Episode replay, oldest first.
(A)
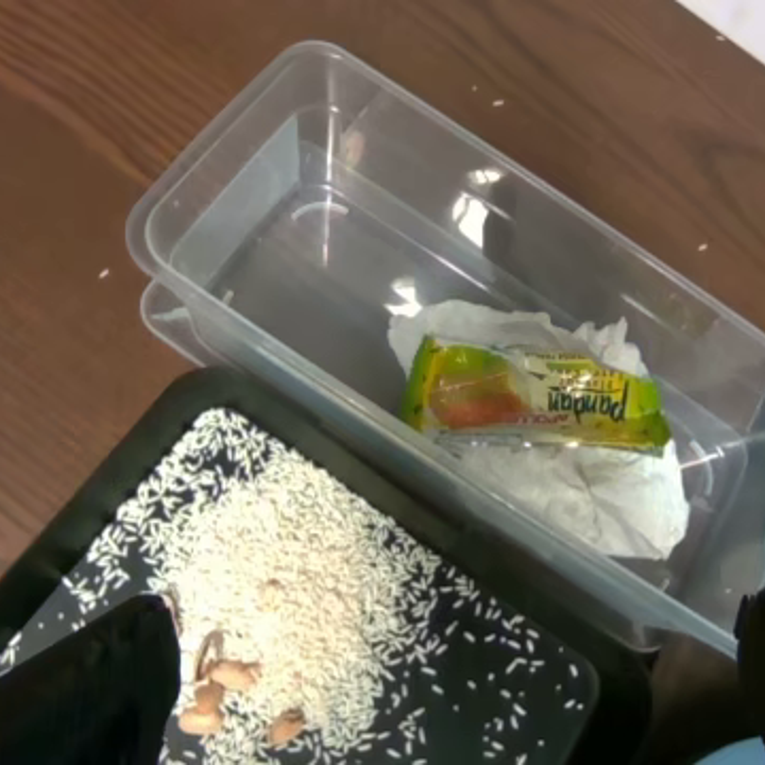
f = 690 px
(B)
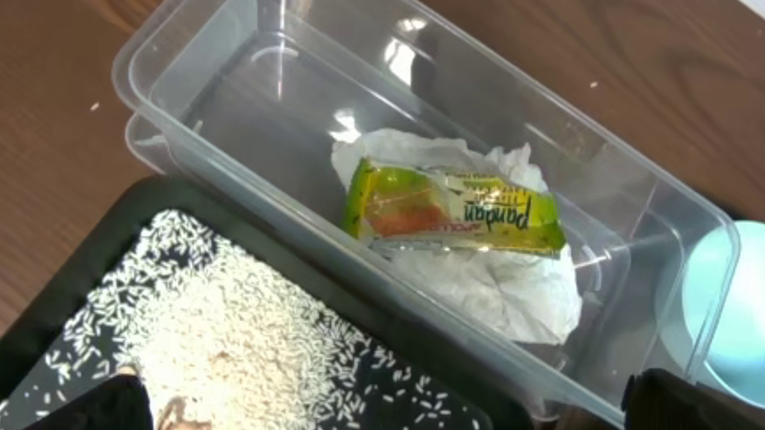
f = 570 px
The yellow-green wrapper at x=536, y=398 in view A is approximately 0.051 m in width.
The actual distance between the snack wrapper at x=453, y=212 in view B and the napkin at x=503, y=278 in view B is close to 0.053 m.
